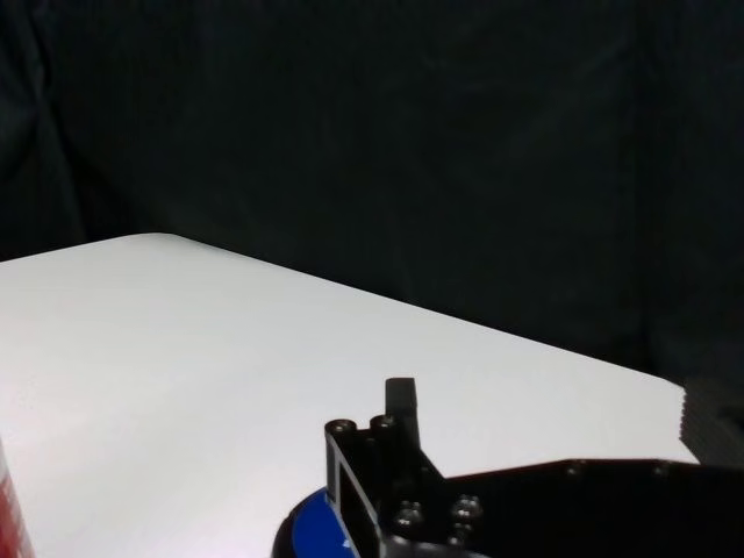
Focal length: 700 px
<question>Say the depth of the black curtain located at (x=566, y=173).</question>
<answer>42.7cm.</answer>
